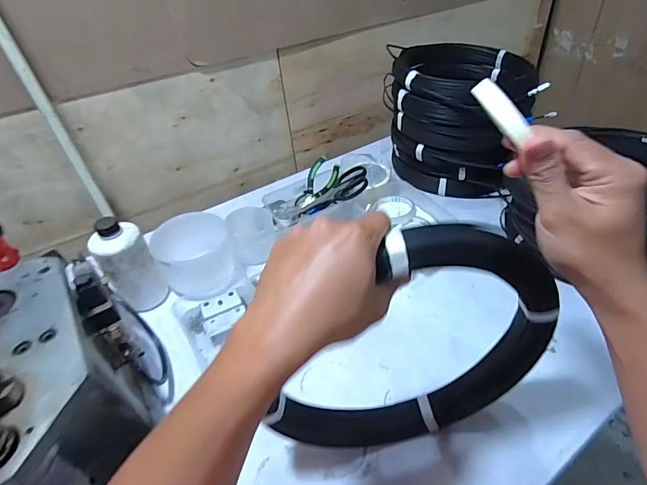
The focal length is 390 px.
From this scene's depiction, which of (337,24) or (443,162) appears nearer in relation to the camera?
(443,162)

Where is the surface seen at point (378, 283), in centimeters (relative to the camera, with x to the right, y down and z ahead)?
(4.3, 3.1, 30.2)

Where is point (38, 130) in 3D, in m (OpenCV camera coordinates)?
(-0.513, -0.203, 0.760)

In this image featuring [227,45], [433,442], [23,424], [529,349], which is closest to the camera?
[23,424]

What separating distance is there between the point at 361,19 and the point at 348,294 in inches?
36.24

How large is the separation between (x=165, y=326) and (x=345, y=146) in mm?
707

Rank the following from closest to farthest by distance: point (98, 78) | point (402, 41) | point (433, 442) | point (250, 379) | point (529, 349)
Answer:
point (250, 379) < point (529, 349) < point (433, 442) < point (98, 78) < point (402, 41)

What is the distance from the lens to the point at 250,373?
24.9cm

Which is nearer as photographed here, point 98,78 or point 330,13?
point 98,78

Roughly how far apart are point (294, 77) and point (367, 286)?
81.8 centimetres

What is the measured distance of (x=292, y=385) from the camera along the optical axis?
1.815 feet

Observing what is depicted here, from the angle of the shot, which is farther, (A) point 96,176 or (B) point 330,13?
(B) point 330,13

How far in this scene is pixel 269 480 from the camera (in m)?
0.462

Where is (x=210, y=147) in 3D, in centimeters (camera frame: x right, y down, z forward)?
(-25.7, -21.9, 93.3)

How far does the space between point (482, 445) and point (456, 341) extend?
5.96 inches

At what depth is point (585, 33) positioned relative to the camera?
1165 millimetres

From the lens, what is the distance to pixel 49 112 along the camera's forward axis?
0.670m

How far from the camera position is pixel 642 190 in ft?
0.786

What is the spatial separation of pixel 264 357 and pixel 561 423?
0.410 metres

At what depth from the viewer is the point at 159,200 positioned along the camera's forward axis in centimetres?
94.3

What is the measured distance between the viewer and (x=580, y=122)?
126.9cm

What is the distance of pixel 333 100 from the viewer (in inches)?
41.28

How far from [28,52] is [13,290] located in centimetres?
44.2
